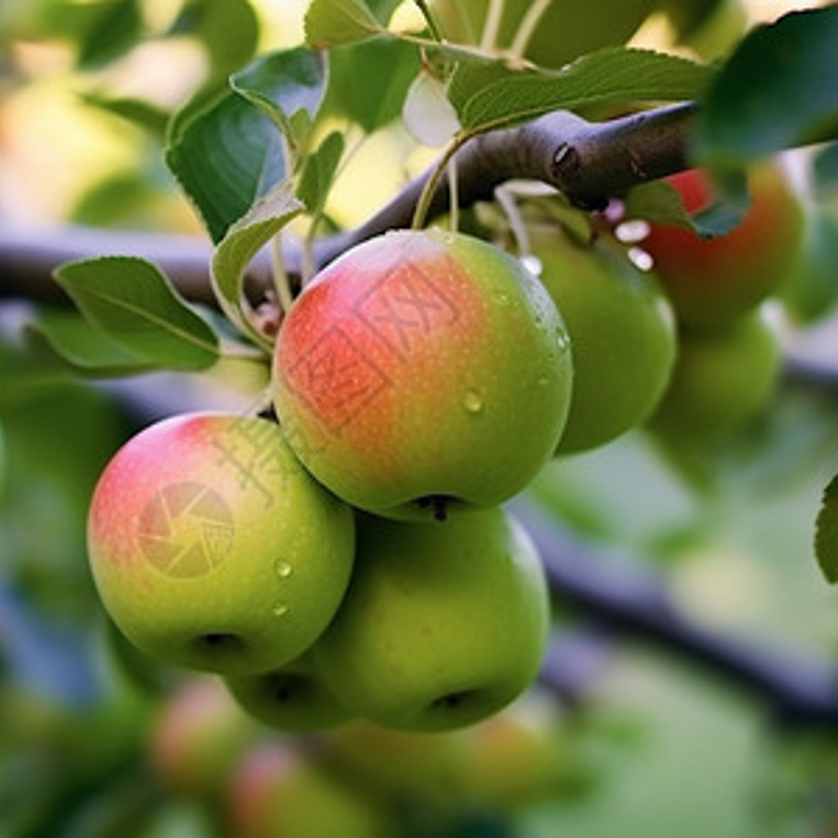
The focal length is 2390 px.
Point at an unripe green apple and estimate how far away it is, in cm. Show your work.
Location: (423, 375)
Edge pixels: (275, 389), (568, 358)
Span in the image = √((568 − 275)² + (389 − 358)²) = 295 px
True span ≈ 7.1 cm
Depth = focal length × true span ÷ span in the image = 2390 × 7.1 ÷ 295 = 57.5 cm
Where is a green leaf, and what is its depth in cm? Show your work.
Location: (571, 85)
Edge pixels: (448, 96), (710, 71)
Span in the image = √((710 − 448)² + (96 − 71)²) = 263 px
True span ≈ 6.2 cm
Depth = focal length × true span ÷ span in the image = 2390 × 6.2 ÷ 263 = 56.3 cm
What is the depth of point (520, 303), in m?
0.576
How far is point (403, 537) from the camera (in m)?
0.629
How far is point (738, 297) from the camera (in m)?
0.730
